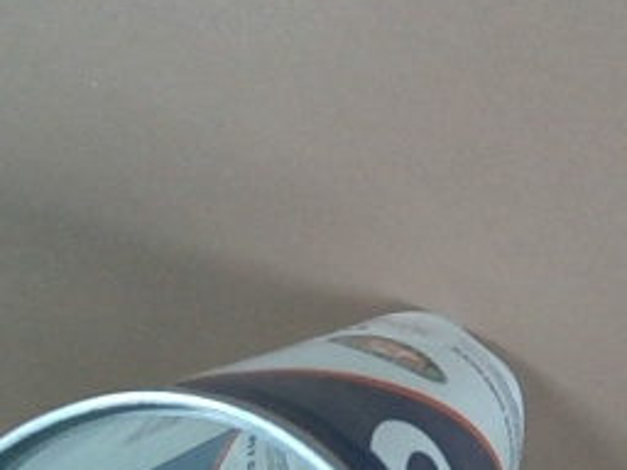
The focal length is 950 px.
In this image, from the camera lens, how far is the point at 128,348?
0.36 metres

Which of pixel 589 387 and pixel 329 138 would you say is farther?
pixel 329 138

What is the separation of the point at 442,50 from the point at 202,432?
6.48 inches

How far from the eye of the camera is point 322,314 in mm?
341

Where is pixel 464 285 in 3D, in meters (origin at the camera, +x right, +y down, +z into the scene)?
(0.053, 0.017, 0.327)

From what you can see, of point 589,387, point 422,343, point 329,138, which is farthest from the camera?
point 329,138

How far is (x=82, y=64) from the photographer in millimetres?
362

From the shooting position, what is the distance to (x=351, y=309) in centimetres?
33.8

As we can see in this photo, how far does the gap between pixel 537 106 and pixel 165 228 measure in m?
0.14

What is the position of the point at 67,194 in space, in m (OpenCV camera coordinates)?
(-0.086, -0.014, 0.364)

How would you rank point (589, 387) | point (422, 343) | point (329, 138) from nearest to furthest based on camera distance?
point (422, 343) < point (589, 387) < point (329, 138)

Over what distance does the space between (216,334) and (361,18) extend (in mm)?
123

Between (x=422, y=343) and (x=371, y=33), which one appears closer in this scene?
(x=422, y=343)

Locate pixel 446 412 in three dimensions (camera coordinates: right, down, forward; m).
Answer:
(0.027, 0.036, 0.192)

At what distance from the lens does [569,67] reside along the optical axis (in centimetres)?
31.5

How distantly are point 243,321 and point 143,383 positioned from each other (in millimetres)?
44

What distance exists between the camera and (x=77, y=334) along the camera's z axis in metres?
0.36

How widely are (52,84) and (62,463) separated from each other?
211mm

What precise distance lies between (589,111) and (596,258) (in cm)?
5.0

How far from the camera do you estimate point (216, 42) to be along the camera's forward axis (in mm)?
348

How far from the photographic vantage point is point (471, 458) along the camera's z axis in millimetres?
187

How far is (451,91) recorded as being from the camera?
12.85 inches
